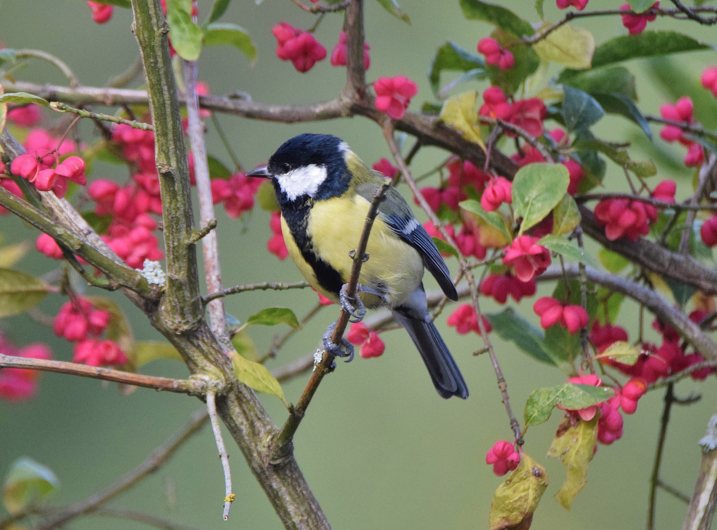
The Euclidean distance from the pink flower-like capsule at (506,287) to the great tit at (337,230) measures 6.9 centimetres.
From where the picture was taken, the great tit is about 40.8 centimetres away.
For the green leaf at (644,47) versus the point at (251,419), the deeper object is the green leaf at (644,47).
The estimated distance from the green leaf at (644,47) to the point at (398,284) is 13.3 centimetres.
